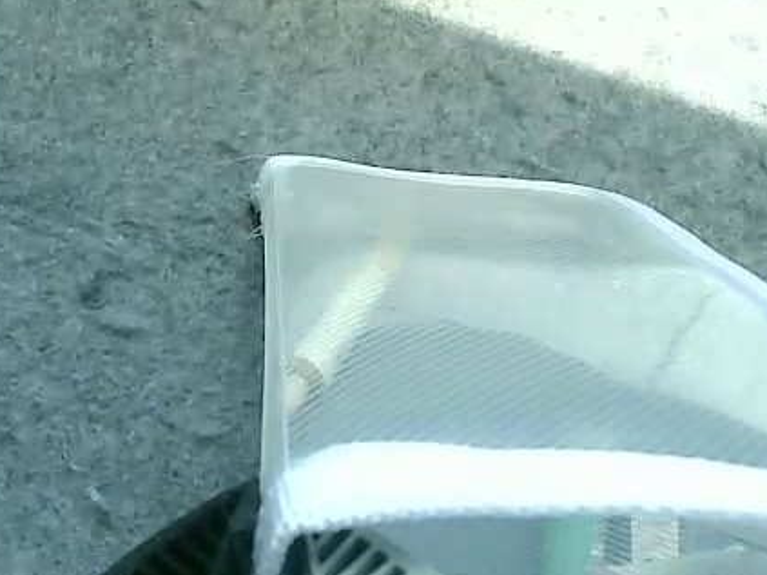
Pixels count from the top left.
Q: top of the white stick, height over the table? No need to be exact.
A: It reaches 0.02 metres.
